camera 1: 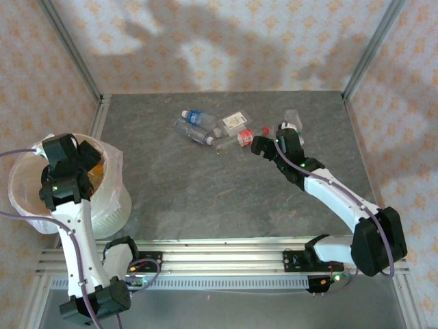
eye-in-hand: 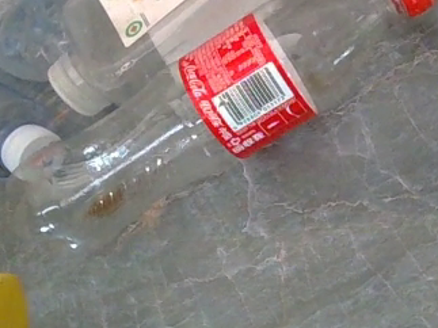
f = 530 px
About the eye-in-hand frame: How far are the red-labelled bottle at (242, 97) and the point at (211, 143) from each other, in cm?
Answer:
~2.9 cm
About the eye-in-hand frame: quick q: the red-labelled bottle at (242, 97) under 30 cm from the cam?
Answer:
yes
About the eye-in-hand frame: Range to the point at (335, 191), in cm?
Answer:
Looks like 26.8 cm.
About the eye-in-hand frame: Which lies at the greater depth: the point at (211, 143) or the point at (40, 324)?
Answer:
The point at (40, 324) is more distant.
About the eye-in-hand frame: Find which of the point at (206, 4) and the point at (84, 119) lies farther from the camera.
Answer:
The point at (84, 119) is the more distant one.
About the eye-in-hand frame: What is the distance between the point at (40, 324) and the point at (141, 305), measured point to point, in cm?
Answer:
That's roughly 6.9 cm.
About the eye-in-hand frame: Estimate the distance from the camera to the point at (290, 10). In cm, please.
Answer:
About 24.9 cm.
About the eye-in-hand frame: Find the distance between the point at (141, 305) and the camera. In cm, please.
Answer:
Approximately 30.2 cm.
